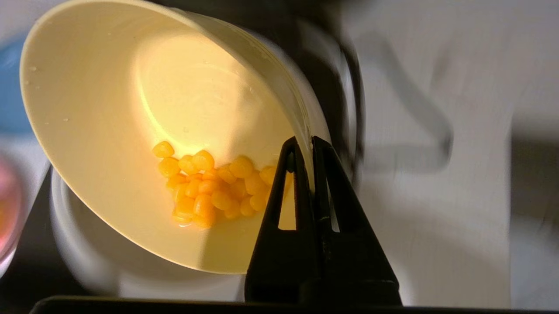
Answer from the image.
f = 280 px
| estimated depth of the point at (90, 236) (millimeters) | 216 |
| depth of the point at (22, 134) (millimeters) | 394 |
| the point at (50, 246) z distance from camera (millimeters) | 210 |
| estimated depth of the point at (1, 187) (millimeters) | 372 |
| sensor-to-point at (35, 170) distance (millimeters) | 387 |
